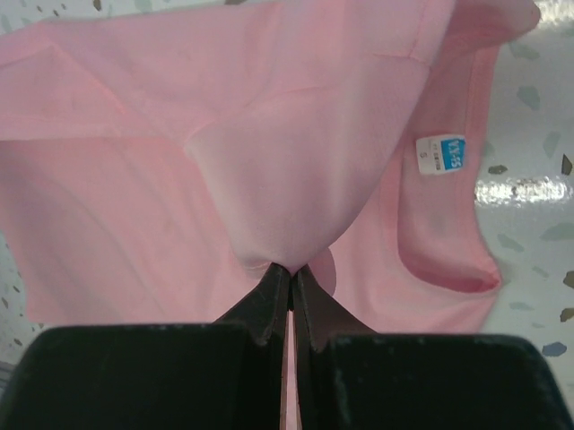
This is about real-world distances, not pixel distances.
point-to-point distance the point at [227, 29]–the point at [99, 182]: 21.6cm
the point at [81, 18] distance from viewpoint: 29.6cm
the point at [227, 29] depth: 24.4cm
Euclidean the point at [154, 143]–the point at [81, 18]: 11.9cm
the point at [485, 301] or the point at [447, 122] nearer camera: the point at [447, 122]
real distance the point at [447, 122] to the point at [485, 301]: 13.4cm
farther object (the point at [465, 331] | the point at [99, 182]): the point at [99, 182]
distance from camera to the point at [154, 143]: 31.5cm
